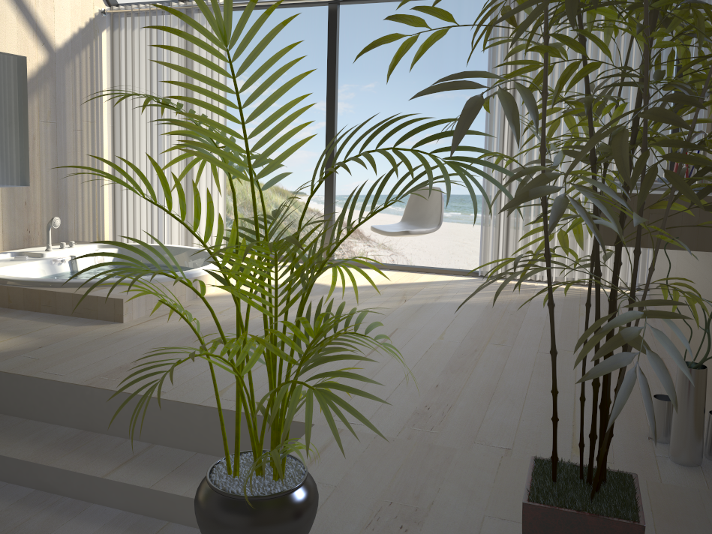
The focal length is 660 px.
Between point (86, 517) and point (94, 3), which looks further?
point (94, 3)

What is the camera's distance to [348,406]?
3.96 ft

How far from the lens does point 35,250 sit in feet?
15.3

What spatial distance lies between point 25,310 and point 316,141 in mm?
11915

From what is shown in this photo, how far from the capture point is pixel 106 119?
5.74 m

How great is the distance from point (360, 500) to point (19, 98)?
4.46m

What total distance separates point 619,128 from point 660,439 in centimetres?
137

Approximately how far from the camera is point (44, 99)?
5.05 m

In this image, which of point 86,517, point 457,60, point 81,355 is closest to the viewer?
point 86,517

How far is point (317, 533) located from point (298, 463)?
0.23 meters

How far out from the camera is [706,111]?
3286 millimetres

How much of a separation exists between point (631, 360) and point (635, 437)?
140 centimetres

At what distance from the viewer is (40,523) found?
206 cm

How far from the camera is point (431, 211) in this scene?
465cm

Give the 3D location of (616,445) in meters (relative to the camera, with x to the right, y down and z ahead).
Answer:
(0.81, 0.55, 2.11)

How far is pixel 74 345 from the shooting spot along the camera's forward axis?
299 centimetres

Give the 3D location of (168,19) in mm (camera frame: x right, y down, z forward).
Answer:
(-1561, -2057, 5390)

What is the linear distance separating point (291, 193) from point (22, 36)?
10404mm

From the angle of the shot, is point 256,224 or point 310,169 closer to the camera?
point 256,224

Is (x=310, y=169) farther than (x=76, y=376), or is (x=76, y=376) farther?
(x=310, y=169)

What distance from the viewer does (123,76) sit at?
5611 mm

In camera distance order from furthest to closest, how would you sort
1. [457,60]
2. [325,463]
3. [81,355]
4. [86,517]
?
[457,60] > [81,355] > [86,517] > [325,463]

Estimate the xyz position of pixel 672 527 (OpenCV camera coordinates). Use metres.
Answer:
(0.76, 0.62, 1.65)
